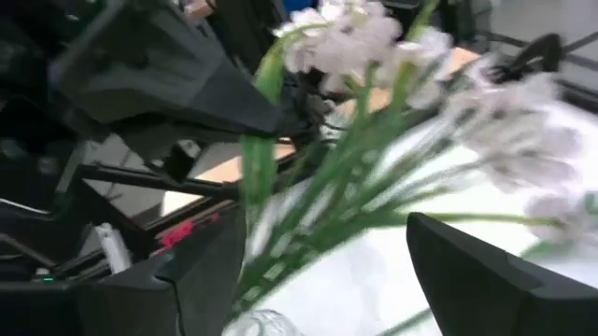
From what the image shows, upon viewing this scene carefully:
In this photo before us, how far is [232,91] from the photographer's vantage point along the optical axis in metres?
0.124

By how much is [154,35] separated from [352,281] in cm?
33.1

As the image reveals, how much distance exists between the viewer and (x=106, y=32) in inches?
4.24

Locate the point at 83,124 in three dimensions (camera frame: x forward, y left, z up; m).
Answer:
(0.137, 0.099, 0.021)

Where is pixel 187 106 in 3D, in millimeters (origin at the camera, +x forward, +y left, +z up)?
(119, 45, 25)

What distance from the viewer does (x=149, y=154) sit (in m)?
0.156

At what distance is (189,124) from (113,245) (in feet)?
1.520

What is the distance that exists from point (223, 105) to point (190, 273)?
0.076 meters

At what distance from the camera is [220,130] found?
0.441 ft

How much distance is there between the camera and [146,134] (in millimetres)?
143

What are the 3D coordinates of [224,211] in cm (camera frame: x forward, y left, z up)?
(53.7, 13.5, -7.5)

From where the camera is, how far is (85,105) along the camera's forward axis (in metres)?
0.115

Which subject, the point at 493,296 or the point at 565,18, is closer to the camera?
the point at 493,296

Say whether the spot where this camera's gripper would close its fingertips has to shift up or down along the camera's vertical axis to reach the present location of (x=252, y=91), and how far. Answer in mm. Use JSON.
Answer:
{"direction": "up", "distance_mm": 51}

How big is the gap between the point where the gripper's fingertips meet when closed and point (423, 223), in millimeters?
32

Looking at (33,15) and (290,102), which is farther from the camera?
(290,102)

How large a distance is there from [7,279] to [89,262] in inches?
4.54

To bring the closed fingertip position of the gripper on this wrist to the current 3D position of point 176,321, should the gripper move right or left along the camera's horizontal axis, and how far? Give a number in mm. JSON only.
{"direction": "left", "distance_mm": 35}

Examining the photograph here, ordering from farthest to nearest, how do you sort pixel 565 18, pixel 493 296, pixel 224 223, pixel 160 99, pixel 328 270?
pixel 565 18 > pixel 328 270 > pixel 160 99 > pixel 224 223 > pixel 493 296

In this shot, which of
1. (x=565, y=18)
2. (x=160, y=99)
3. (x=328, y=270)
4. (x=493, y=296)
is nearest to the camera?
(x=493, y=296)

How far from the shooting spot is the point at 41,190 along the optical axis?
0.133 meters

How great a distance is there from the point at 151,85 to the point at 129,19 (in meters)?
0.025

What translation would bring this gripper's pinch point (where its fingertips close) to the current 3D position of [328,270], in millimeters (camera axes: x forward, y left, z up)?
(277, -25, -111)

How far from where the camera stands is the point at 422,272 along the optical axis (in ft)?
0.308

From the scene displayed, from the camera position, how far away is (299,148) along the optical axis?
534 mm

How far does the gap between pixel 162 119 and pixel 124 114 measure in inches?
0.66

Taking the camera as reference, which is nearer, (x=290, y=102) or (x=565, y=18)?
(x=290, y=102)
